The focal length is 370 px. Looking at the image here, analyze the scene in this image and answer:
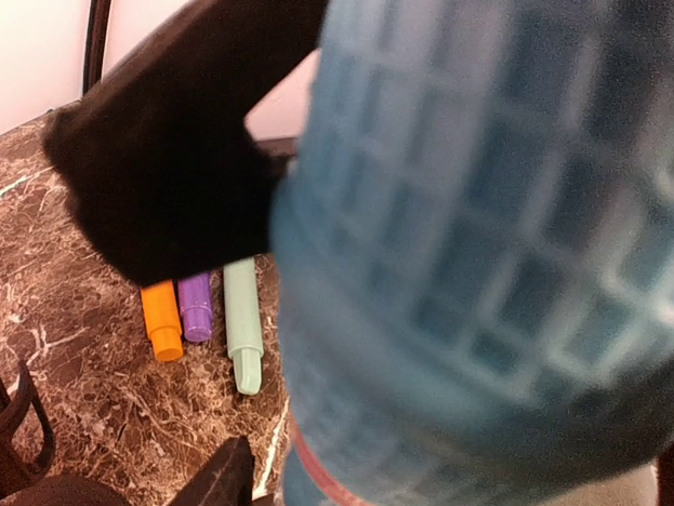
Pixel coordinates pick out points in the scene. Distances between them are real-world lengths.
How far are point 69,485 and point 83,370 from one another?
0.338ft

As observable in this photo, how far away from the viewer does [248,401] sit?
29.4 centimetres

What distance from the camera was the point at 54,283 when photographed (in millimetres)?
292

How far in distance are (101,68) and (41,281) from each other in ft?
1.73

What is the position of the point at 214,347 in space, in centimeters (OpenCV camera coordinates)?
(-11.1, 8.6, 31.9)

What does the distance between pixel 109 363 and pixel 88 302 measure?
0.07 metres

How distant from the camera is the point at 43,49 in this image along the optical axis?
0.43 metres

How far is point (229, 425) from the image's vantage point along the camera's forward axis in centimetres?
27.1

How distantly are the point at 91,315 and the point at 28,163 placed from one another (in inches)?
11.66

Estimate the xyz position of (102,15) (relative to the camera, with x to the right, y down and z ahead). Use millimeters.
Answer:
(-437, -447, 499)

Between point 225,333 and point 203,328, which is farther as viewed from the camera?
point 225,333

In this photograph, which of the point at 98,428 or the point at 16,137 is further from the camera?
the point at 16,137

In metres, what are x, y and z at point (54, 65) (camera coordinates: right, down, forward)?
(-0.512, -0.344, 0.478)

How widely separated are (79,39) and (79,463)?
70.5 cm

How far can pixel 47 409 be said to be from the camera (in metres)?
0.21

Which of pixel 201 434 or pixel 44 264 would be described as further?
pixel 44 264

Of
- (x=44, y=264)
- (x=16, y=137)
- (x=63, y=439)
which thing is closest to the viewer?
(x=63, y=439)

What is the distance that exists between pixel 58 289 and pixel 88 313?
0.04 m

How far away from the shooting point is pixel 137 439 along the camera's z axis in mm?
231

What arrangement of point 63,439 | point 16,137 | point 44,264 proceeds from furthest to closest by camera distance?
point 16,137, point 44,264, point 63,439

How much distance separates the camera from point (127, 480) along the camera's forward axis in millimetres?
204

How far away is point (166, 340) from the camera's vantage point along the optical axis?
0.919 ft

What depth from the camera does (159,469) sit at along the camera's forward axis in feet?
0.73
